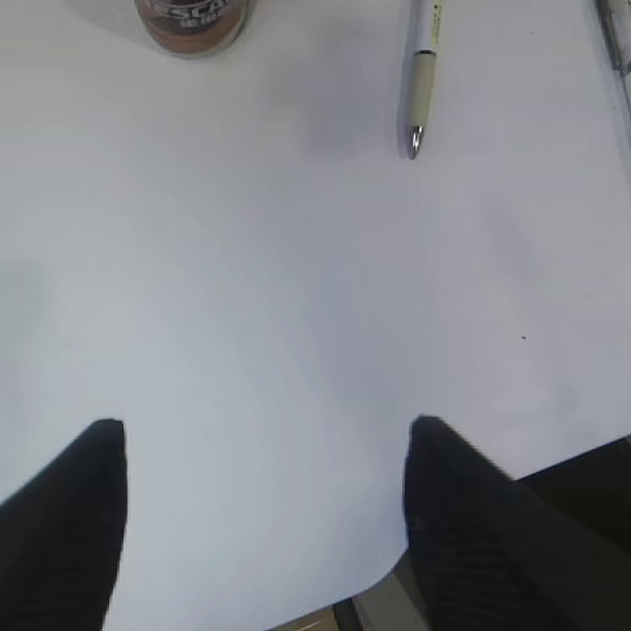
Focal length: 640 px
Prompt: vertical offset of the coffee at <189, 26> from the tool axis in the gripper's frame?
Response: 8.0 centimeters up

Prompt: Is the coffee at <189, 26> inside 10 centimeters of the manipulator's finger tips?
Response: no

